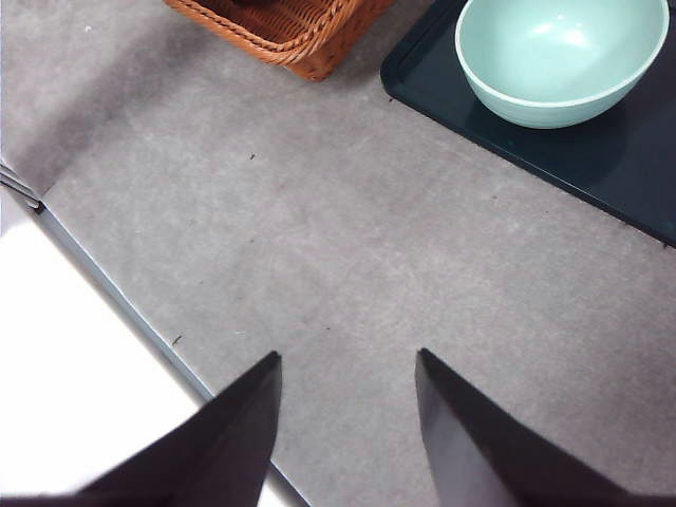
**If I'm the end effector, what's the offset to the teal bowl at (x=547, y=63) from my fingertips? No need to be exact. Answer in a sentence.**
Move the gripper 14 cm to the right, 7 cm up and 26 cm forward.

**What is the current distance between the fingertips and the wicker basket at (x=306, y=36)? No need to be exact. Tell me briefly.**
Something like 29 cm.

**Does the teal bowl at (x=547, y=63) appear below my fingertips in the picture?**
No.

